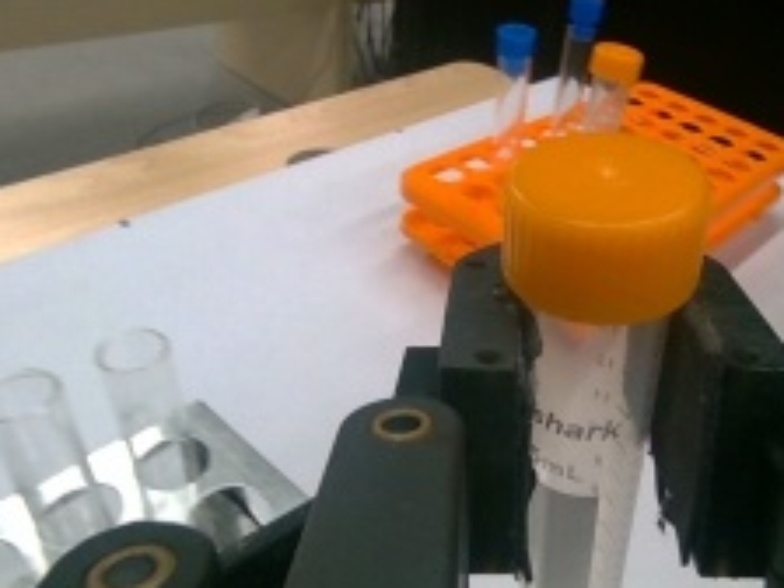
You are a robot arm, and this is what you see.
Operator: Would the wide orange-capped tube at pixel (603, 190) sit on the right once the photo is rotated through 180 degrees?
A. yes B. no
Robot: B.
Operator: In a list sorted by decreasing x-coordinate, would an object exactly at the image centre come before or after the wide orange-capped tube?
A. after B. before
Robot: A.
